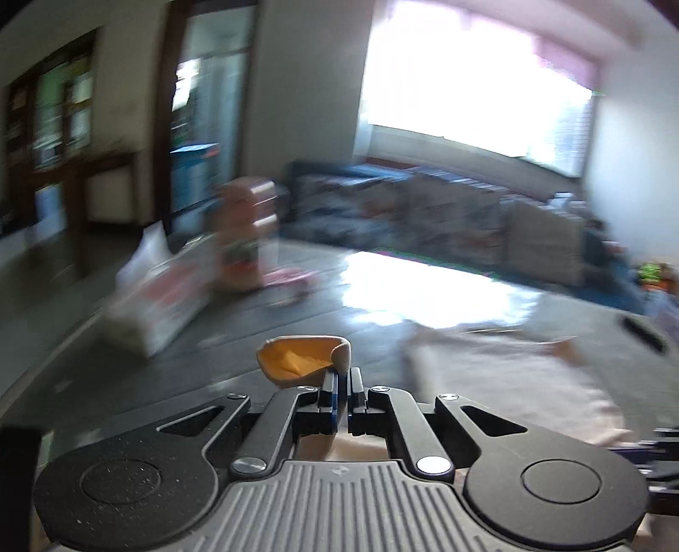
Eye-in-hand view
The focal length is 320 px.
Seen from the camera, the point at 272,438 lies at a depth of 7.0 cm.
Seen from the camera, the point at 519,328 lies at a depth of 45.5 cm.
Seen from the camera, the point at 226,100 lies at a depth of 324.4 cm.
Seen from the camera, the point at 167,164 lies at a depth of 219.0 cm.
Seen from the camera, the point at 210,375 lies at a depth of 29.1 cm.
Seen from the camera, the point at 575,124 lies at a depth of 207.2 cm.
